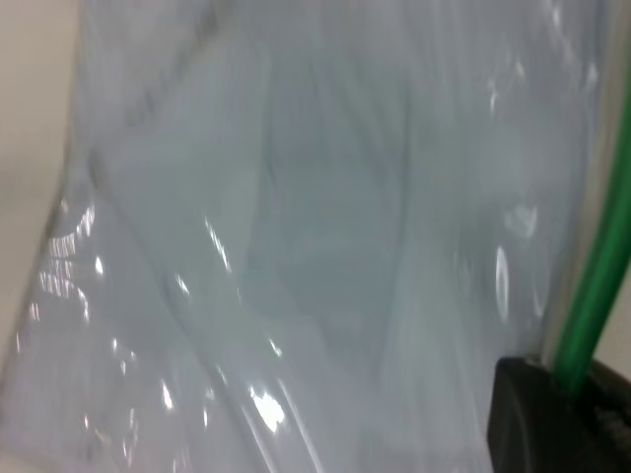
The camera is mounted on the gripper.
What's the range from the camera to pixel x=34, y=93? Answer in a sentence.
Answer: As far as I can tell, pixel x=34, y=93 is 0.267 m from the camera.
farther from camera: pixel x=76, y=398 than pixel x=472, y=143? Write 1 for yes and 0 for no.
Answer: 1
Distance between pixel x=480, y=443 and pixel x=232, y=389 please
Answer in a sentence.
Answer: The distance of pixel x=480, y=443 from pixel x=232, y=389 is about 0.095 m.
What is the true 3D distance from pixel x=472, y=143 to pixel x=76, y=398? Answer in a sentence.
Answer: The actual distance between pixel x=472, y=143 and pixel x=76, y=398 is close to 0.191 m.
Depth to pixel x=90, y=351, please. Answer in a sentence.
Answer: The picture puts pixel x=90, y=351 at a depth of 0.255 m.
